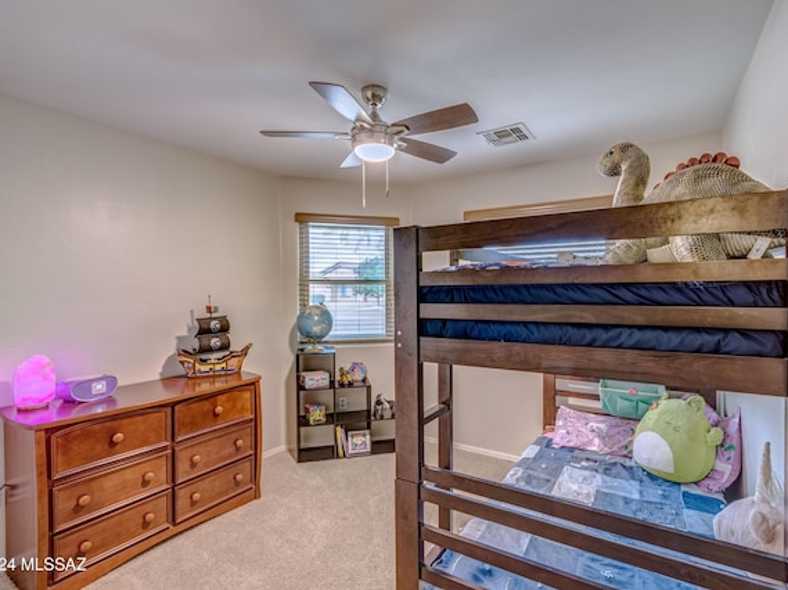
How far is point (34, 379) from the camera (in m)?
2.070
